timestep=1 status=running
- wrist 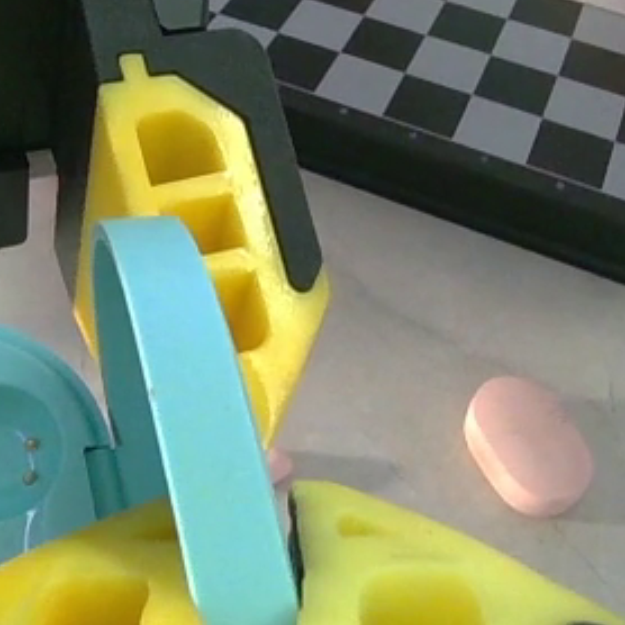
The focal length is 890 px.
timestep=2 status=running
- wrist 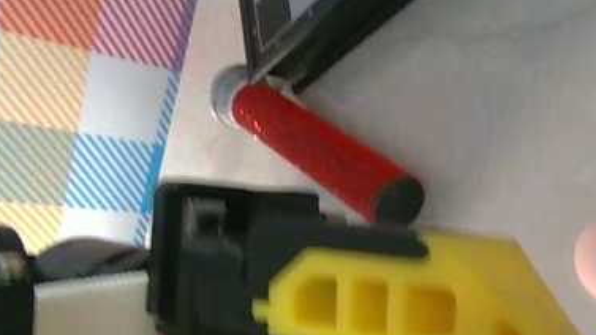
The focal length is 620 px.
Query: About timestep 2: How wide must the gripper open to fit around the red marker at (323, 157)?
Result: 1.5 in
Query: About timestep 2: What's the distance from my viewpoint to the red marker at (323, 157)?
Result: 15.9 in
